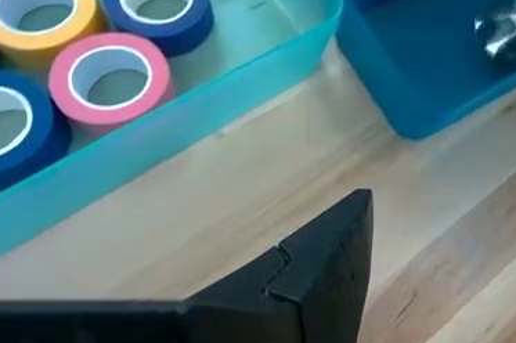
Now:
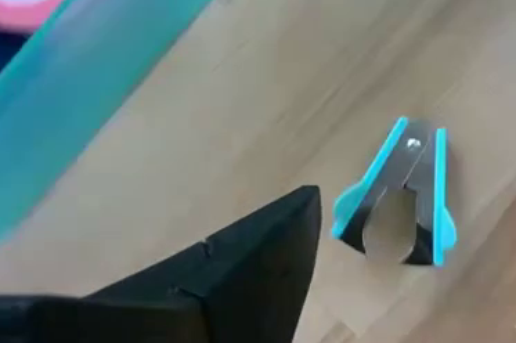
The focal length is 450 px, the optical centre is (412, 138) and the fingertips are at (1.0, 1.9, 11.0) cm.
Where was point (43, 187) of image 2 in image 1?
[35, 232]
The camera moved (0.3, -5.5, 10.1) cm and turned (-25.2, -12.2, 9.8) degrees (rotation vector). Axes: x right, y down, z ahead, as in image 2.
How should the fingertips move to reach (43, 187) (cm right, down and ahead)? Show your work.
Match in image 1: (35, 232)
Lens distortion: small
Corrected for the turn = (35, 232) rotated by (25.2, 12.2, -9.8) degrees = (182, 79)
Parallax in x = 182 − 43 = 139 px
Pixels from centre = 182 − 412 = -230 px
Depth = (focal length × move right − pixels from centre × move ahead) / parallax = (450 × 0.3 − (-230) × 10.1) / 139 = (135 − (-2323)) / 139 = 2458 / 139 = 17.7 cm
Right of the camera ≈ -14.7 cm
Down from the camera ≈ 2.0 cm
From the fingertips = (right, down, depth) − fingertips = (-14.7, 2.0, 17.7) − (1.0, 1.9, 11.0) = (-15.7, 0.1, 6.7) cm
Would the fingertips close on that exact spot? no
